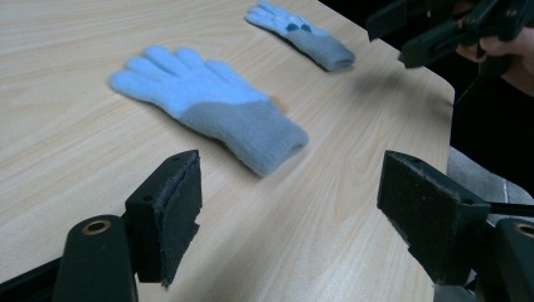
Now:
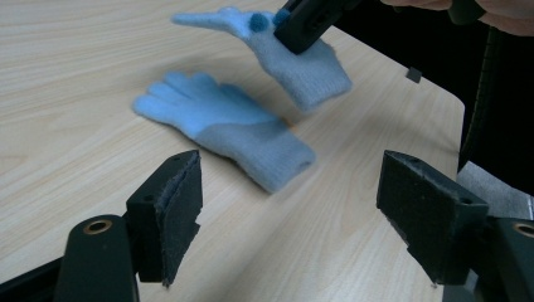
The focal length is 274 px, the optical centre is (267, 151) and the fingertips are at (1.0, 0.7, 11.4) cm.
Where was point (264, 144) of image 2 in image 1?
[255, 125]
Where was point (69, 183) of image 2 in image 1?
[37, 166]
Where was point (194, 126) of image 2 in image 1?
[179, 105]
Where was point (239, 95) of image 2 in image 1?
[228, 72]
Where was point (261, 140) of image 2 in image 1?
[251, 120]
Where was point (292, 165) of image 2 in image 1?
[285, 147]
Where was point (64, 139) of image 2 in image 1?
[30, 117]
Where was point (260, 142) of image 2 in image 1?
[250, 123]
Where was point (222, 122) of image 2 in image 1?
[209, 101]
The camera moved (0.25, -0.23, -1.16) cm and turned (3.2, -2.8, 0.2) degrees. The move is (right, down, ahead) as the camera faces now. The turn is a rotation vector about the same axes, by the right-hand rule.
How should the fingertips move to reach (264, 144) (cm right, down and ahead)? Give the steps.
Same point in image 1: (255, 125)
Lens distortion: small
Without the rotation = (255, 125) rotated by (-3.2, 2.8, -0.2) degrees = (268, 140)
Shift in x = 268 − 264 = 4 px, too small to triangulate
Estimated depth ≈ 18.6 cm
Right of the camera = (x − centre x) × depth ÷ focal length = (264 − 267) × 18.6 ÷ 274 = -0.2 cm
Down from the camera = (y − centre y) × depth ÷ focal length = (144 − 151) × 18.6 ÷ 274 = -0.5 cm
From the fingertips = (right, down, depth) − fingertips = (-0.2, -0.5, 18.6) − (1.0, 0.7, 11.4) = (-1.2, -1.2, 7.2) cm
Between the fingers? no
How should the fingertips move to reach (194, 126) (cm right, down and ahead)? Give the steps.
Same point in image 1: (179, 105)
Lens distortion: small
Without the rotation = (179, 105) rotated by (-3.2, 2.8, -0.2) degrees = (194, 121)
Shift in y = 121 − 126 = -5 px, too small to triangulate
Estimated depth ≈ 18.8 cm
Right of the camera = (x − centre x) × depth ÷ focal length = (194 − 267) × 18.8 ÷ 274 = -5.0 cm
Down from the camera = (y − centre y) × depth ÷ focal length = (126 − 151) × 18.8 ÷ 274 = -1.7 cm
From the fingertips = (right, down, depth) − fingertips = (-5.0, -1.7, 18.8) − (1.0, 0.7, 11.4) = (-6.0, -2.4, 7.4) cm
Between the fingers? no
